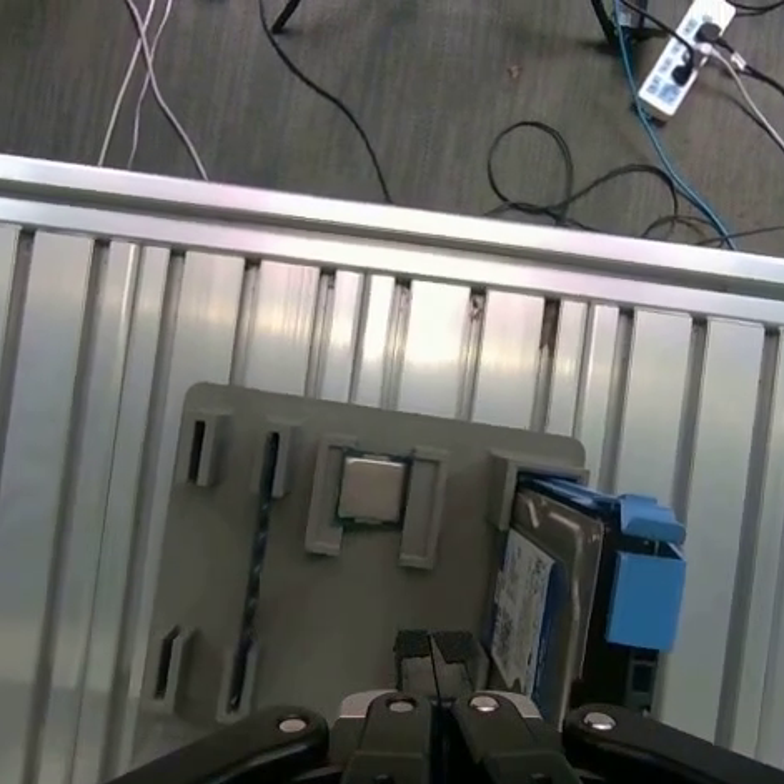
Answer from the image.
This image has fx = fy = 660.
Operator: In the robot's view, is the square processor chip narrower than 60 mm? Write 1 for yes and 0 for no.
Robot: 1
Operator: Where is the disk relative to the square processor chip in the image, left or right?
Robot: Right.
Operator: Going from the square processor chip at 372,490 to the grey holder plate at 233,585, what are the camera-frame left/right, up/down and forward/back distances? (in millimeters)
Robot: Left 70 mm, down 49 mm, forward 6 mm.
